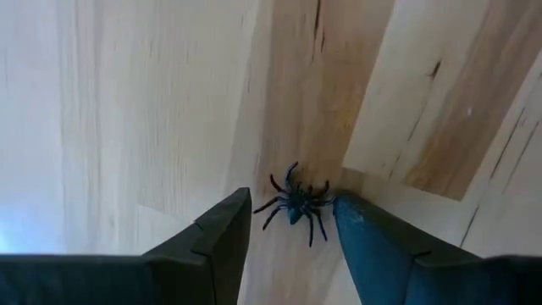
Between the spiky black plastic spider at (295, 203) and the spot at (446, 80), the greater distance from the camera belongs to the spiky black plastic spider at (295, 203).
